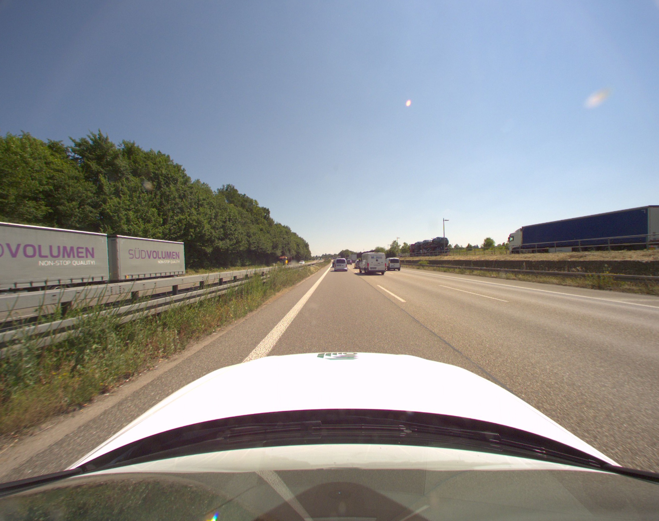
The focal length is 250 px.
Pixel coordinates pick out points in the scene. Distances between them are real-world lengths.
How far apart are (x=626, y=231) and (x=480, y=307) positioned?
2555 cm

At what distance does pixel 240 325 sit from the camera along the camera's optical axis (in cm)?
591

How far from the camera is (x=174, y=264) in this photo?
79.0 feet

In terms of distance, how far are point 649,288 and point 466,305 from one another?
944cm

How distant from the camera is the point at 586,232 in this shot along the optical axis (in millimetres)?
25233

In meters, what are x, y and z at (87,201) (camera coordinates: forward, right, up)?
(27.33, -27.35, 6.33)

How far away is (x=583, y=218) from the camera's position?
25.5 meters

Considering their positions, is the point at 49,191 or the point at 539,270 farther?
the point at 49,191

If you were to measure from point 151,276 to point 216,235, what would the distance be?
93.0ft

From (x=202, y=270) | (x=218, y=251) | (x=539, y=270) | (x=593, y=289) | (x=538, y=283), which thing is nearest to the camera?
(x=593, y=289)

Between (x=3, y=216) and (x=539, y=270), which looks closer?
(x=539, y=270)

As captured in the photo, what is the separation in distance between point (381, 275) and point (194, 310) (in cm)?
2109

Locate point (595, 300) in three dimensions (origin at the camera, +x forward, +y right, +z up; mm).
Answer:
(9271, 9840, -1519)

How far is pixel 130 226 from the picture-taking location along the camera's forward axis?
30.9m

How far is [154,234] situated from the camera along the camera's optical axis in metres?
33.5

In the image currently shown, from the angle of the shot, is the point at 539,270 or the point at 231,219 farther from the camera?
the point at 231,219

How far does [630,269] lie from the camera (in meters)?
13.8

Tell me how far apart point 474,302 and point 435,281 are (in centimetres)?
861

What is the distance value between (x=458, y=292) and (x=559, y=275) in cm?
873

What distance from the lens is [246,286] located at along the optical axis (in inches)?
394

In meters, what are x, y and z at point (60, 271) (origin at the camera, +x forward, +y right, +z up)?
(14.10, -15.64, -0.70)

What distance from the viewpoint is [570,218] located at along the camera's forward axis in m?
26.9

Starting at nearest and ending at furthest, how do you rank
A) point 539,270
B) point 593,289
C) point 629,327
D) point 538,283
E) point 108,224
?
point 629,327, point 593,289, point 538,283, point 539,270, point 108,224
